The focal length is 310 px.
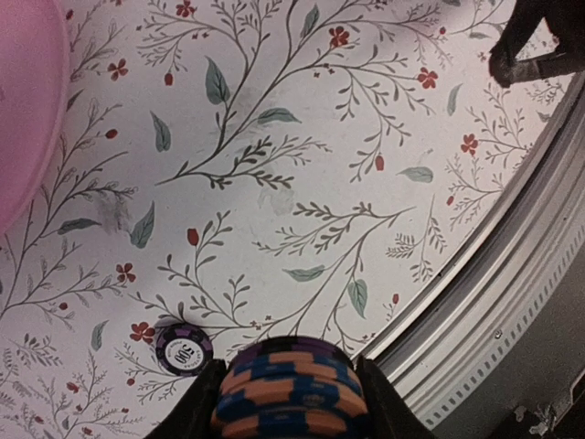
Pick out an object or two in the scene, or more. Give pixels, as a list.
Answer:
- pink plate (23, 111)

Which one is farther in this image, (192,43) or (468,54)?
(468,54)

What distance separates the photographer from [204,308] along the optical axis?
0.20 metres

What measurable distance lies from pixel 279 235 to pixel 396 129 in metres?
0.11

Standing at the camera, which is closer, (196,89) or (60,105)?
(60,105)

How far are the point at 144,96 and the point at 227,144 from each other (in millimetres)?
62

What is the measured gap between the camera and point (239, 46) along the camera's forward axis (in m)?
0.17

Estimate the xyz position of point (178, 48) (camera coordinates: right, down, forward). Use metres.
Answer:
(-0.069, -0.105, 0.167)

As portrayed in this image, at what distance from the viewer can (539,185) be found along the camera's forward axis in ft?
0.79

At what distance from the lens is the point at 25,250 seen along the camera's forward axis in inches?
6.57

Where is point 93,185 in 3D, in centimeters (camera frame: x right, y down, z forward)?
(-12.5, -1.9, 17.2)

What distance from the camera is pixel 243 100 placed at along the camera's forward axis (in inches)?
7.13

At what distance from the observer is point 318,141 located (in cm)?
19.4

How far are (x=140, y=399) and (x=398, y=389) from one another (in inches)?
8.89

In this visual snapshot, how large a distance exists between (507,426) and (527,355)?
4.96 inches

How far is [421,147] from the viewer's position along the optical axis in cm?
20.8

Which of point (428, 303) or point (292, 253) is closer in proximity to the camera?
point (292, 253)

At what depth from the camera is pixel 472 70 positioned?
0.676 ft
